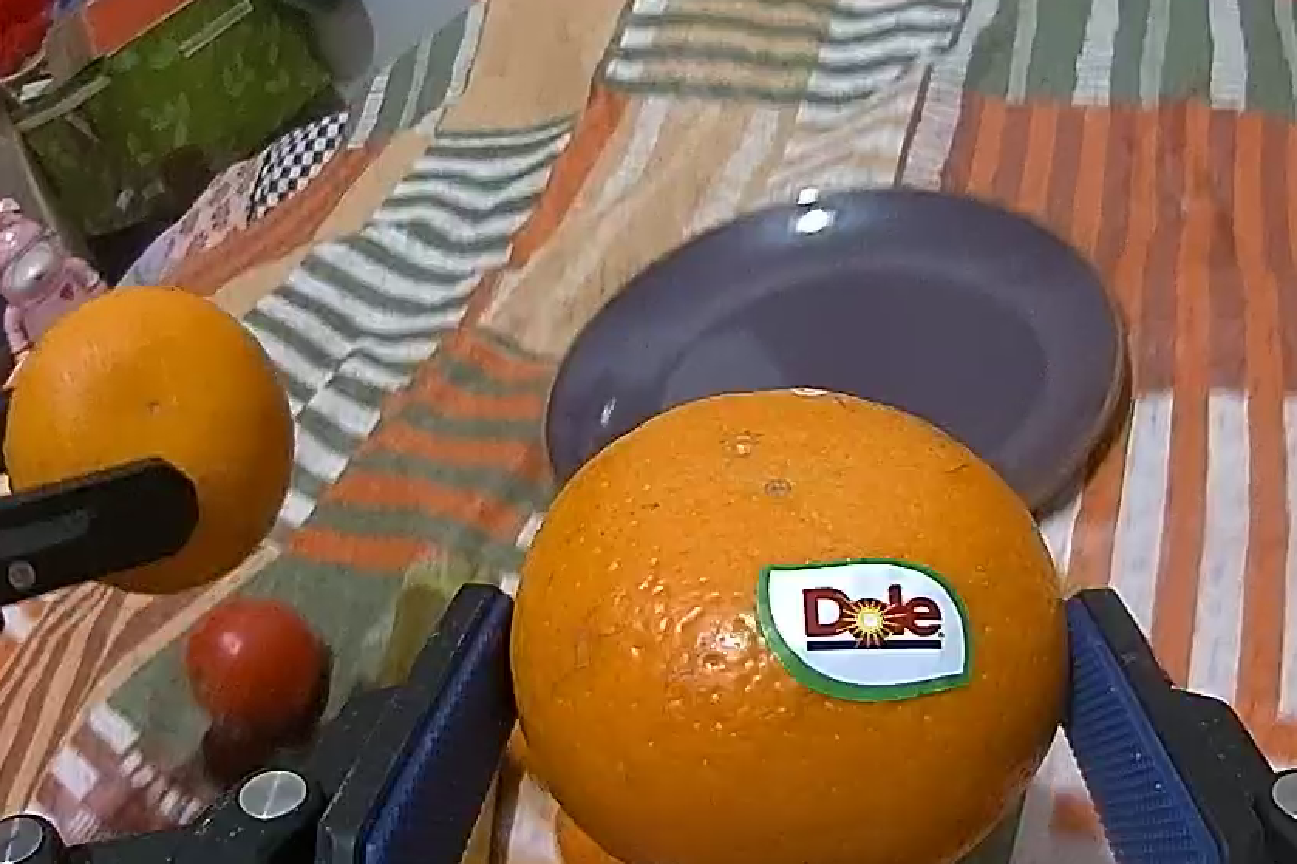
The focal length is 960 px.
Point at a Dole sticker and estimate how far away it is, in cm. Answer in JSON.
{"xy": [847, 626], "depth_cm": 9.0}
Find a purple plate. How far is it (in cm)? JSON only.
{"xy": [959, 312], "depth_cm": 32.8}
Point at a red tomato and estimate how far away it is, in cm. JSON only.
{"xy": [254, 660], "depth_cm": 25.3}
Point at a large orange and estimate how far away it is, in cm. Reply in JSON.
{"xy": [744, 765], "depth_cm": 8.6}
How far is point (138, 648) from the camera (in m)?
0.28
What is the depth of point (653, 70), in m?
0.51
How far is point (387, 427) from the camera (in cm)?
36.5
